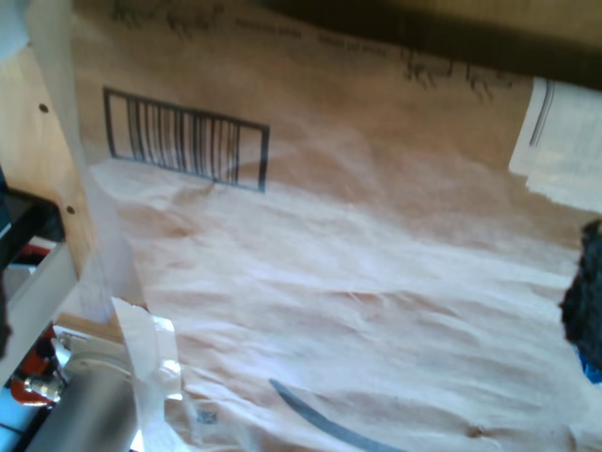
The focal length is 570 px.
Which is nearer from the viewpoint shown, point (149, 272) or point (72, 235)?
point (149, 272)

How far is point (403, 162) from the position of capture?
9.44 inches

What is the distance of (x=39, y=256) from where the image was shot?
53.8cm

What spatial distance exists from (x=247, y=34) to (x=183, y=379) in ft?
1.123

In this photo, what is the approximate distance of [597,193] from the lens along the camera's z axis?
0.230 m

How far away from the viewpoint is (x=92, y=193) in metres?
0.324

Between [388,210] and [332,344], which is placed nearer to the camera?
[388,210]

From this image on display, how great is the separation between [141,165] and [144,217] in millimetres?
52

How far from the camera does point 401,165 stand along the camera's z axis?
9.48 inches

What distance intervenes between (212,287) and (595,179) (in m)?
0.238

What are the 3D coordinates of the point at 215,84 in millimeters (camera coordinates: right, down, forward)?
(-34, -60, 239)

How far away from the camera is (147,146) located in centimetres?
26.6

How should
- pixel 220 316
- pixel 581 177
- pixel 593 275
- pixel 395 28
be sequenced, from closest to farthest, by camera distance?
pixel 593 275
pixel 581 177
pixel 395 28
pixel 220 316

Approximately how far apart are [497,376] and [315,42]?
0.821ft

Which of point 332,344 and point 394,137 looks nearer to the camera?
point 394,137

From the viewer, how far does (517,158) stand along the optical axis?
228 mm

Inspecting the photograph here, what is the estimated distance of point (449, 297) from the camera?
0.319 m

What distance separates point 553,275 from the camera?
0.275 m

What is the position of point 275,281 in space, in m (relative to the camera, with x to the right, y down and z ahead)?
(-0.015, 0.032, 0.353)

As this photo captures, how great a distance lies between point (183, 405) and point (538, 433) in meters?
0.297

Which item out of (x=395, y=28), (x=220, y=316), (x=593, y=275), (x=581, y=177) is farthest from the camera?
(x=220, y=316)

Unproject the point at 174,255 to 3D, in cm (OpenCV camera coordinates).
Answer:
(-7.6, 1.6, 35.0)

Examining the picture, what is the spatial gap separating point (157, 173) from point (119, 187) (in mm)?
34
